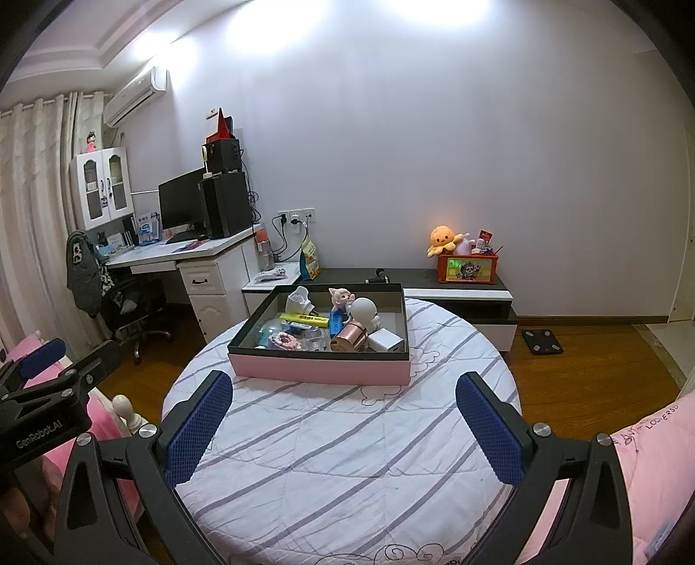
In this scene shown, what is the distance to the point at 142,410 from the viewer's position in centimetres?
116.7

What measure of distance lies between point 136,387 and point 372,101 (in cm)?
231.2

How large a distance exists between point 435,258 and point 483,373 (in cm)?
129.3

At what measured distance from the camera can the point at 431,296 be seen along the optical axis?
4.157ft

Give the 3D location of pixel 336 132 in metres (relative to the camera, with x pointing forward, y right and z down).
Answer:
(1.341, -0.032, -0.957)

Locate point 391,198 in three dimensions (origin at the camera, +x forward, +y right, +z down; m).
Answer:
(1.458, 0.281, -0.577)

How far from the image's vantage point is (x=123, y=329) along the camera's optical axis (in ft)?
5.203

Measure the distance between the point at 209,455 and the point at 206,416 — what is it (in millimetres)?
273

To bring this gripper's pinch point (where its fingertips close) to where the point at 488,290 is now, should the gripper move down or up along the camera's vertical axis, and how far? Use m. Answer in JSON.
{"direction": "up", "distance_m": 0.078}

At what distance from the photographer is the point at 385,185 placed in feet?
4.690

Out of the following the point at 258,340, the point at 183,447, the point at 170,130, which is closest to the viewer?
the point at 183,447

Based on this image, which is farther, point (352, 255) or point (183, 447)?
point (352, 255)

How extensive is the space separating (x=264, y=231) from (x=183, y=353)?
3.446 ft

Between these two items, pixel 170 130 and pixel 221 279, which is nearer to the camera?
pixel 221 279

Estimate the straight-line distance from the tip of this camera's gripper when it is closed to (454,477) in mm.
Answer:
218

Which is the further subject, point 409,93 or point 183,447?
point 409,93

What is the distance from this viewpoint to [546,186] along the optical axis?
1.168 meters

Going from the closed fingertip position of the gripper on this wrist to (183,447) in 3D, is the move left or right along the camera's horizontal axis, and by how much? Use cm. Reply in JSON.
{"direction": "left", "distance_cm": 5.2}

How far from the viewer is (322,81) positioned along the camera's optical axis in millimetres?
1200

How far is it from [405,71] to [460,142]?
52.9 centimetres

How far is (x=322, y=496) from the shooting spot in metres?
0.225

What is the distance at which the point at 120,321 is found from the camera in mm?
1467

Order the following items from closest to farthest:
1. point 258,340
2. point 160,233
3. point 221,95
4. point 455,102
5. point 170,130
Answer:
point 258,340 < point 455,102 < point 221,95 < point 170,130 < point 160,233

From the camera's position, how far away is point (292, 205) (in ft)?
5.256

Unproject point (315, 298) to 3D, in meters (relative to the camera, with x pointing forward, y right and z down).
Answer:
(0.592, -0.059, 0.000)

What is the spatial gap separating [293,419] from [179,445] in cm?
29.2

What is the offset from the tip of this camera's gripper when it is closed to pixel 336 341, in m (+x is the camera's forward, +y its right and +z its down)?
(0.293, -0.010, 0.032)
